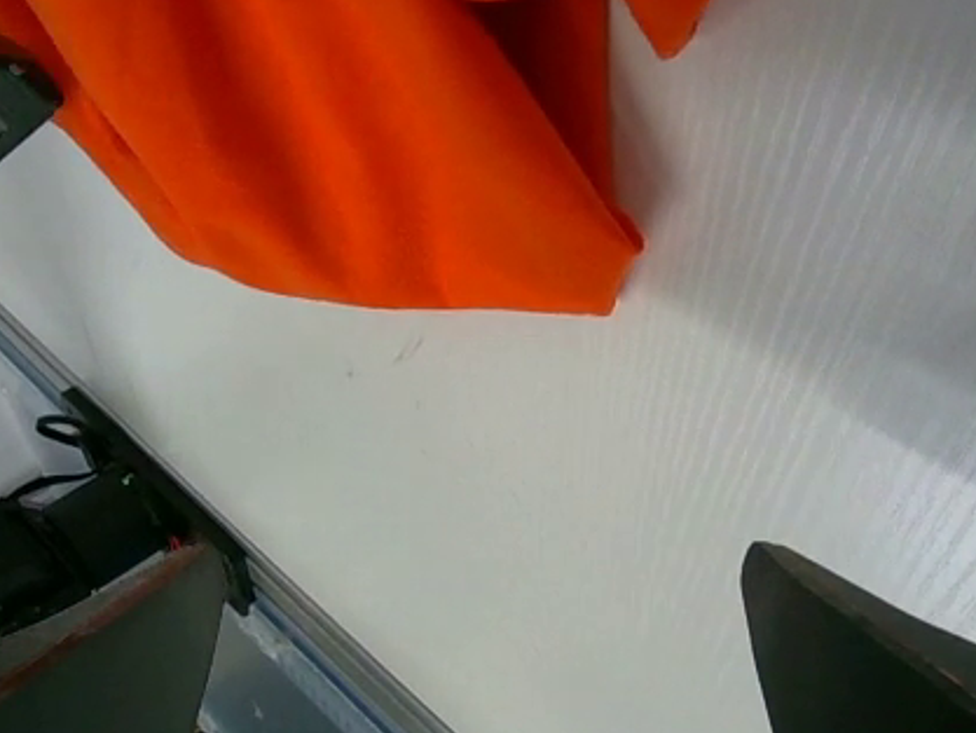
From the jaws, how far left or right is the orange cloth located at (340, 94)?
a) right 0.029 metres
b) left 0.029 metres
-> b) left 0.029 metres
How far forward of the tool tip is the orange cloth located at (340, 94), along the tool axis?
a) 0.095 metres
b) 0.045 metres
-> a) 0.095 metres
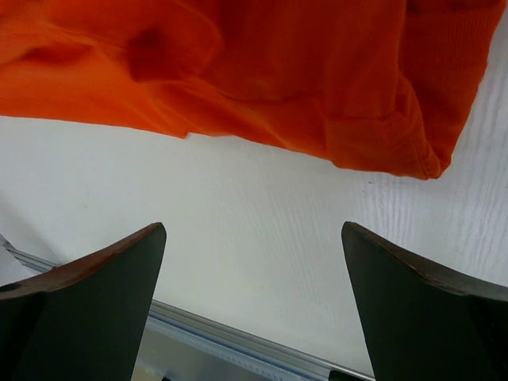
From the jaws, how far left or right is the orange cloth located at (363, 85)?
a) right 0.039 metres
b) left 0.039 metres
-> a) right 0.039 metres
How far forward of the tool tip is the orange cloth located at (363, 85), along the tool axis?
a) 0.028 metres
b) 0.016 metres
-> b) 0.016 metres
